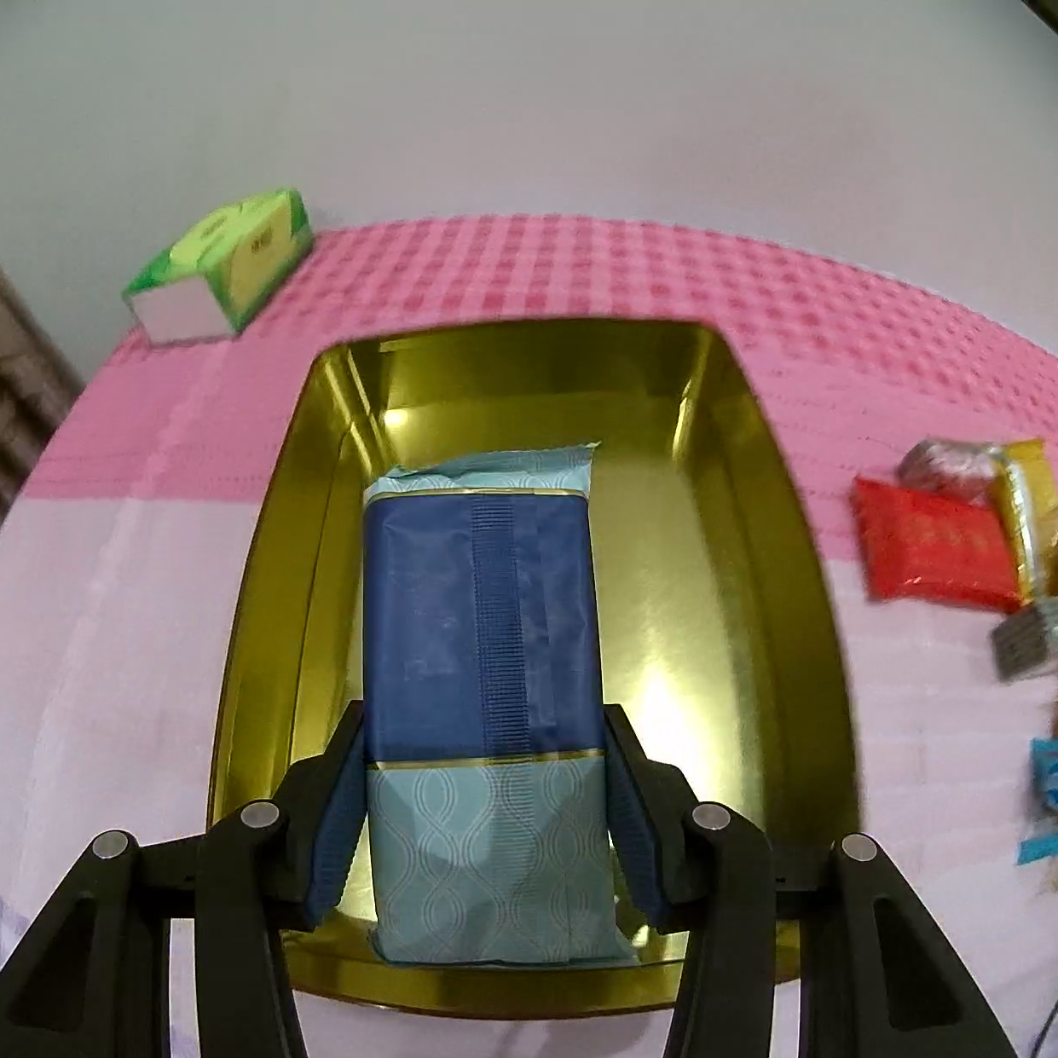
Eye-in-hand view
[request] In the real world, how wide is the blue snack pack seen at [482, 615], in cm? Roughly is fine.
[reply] About 5 centimetres.
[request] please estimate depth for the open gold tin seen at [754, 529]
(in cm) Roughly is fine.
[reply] About 18 centimetres.
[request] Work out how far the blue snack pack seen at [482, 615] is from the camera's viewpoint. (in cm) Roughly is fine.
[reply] About 11 centimetres.
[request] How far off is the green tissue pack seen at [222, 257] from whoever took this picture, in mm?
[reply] About 265 millimetres.
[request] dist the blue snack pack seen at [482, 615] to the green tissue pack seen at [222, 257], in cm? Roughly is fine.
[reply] About 32 centimetres.
